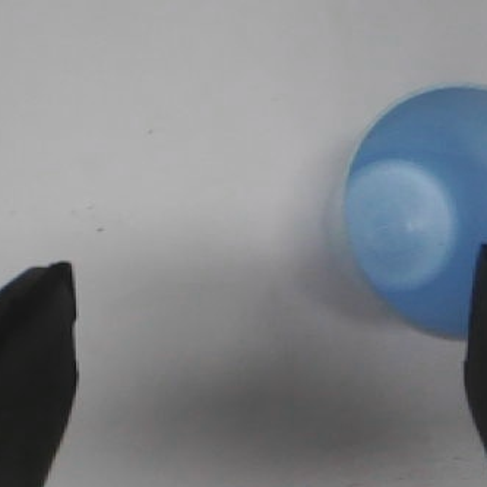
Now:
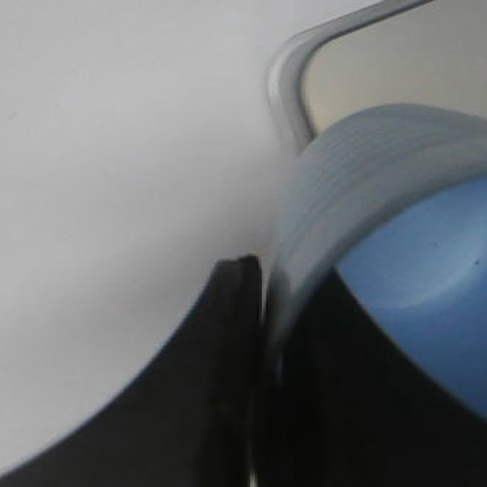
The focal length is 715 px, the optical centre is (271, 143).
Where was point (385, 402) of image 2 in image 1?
on the gripper
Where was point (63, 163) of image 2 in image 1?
[409, 9]
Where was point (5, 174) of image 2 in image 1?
[359, 3]
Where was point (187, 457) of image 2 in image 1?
on the gripper
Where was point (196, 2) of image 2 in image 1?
out of view
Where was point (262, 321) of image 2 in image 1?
on the gripper
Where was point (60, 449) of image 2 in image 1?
on the gripper
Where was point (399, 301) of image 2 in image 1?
out of view
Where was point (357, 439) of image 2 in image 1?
on the gripper
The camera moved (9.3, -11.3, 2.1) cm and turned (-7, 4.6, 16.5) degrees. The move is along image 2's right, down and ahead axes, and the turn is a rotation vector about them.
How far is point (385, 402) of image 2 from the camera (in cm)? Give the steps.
Same point in image 1: it moves with the camera, so can't triangulate
Depth by eye ~ 7.7 cm
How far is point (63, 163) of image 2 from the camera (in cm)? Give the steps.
Same point in image 1: (409, 9)
Lens distortion: small
Without the rotation = (409, 9) rotated by (7, -4.6, -16.5) degrees = (297, -108)
Shift in y = -108 - 163 = -271 px
Pixels from centre = -108 - 143 = -251 px
Depth = (focal length * move down - pixels from centre * move ahead) / shift = (715 * (-11.3) - (-251) * 2.1) / (-271) = (-8079.5 - (-527.1)) / (-271) = -7552.4 / (-271) = 27.9 cm
